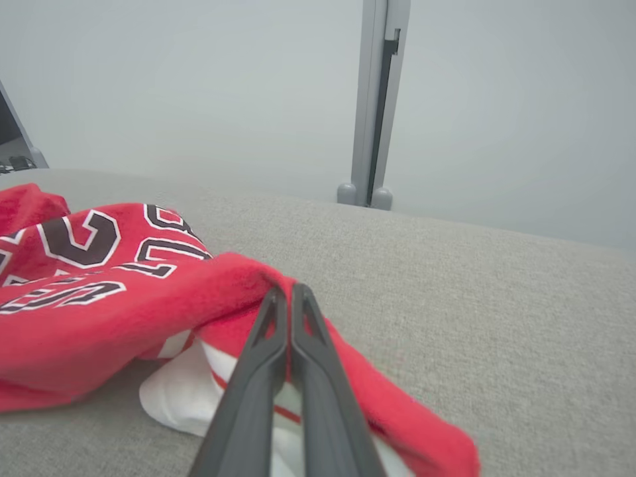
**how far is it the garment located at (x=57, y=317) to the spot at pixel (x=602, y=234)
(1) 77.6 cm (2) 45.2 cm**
1

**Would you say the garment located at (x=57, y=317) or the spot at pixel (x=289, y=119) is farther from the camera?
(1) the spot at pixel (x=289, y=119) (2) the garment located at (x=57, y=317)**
1

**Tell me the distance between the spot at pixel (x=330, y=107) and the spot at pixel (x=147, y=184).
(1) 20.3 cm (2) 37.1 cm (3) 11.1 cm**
2

